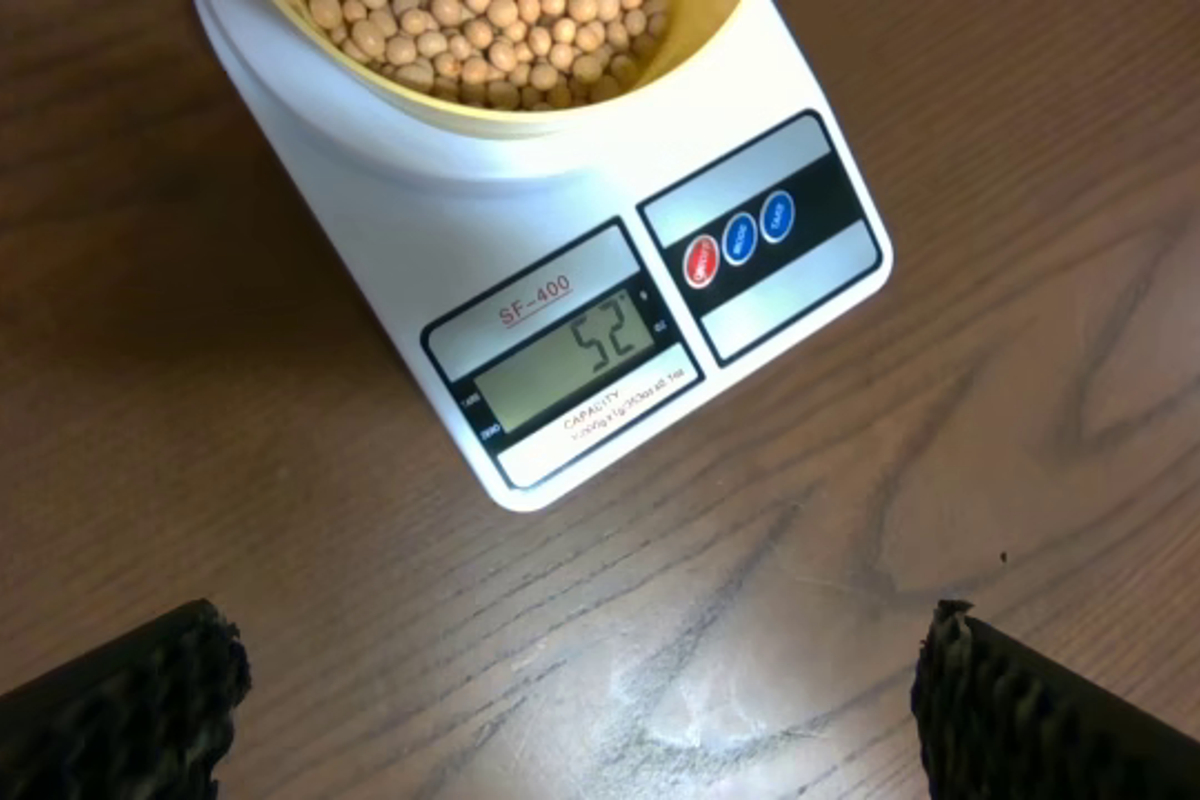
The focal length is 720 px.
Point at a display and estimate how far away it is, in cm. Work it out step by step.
Pixel: (598, 341)
Edge pixels: (489, 406), (640, 316)
Apparent size = √((640 - 489)² + (406 - 316)²) = 176 px
Real size ≈ 5.2 cm
Distance = focal length × real size / apparent size = 720 × 5.2 / 176 = 21.3 cm
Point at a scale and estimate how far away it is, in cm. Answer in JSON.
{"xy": [594, 265], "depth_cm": 21.0}
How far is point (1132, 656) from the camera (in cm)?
26.9
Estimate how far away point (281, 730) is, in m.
0.211
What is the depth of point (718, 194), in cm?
21.8
